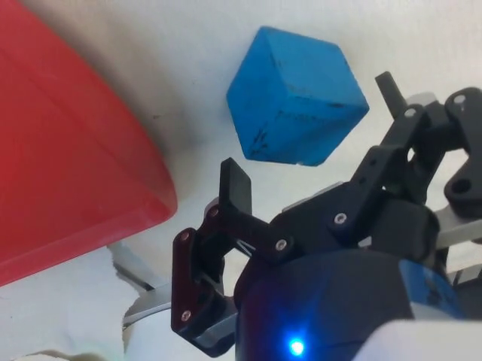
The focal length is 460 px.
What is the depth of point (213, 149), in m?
0.306
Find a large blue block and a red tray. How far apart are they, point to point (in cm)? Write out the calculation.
Large blue block: pixel (296, 95), depth ≈ 20.9 cm
Red tray: pixel (68, 157), depth ≈ 27.7 cm
Difference across the image ≈ 13.2 cm
Depth difference = 27.7 - 20.9 = 6.8 cm
Straight-line distance = √(difference across the image² + depth difference²) = √(13.2² + 6.8²) = 14.8 cm
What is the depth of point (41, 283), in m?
0.404
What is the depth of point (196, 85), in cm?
25.7
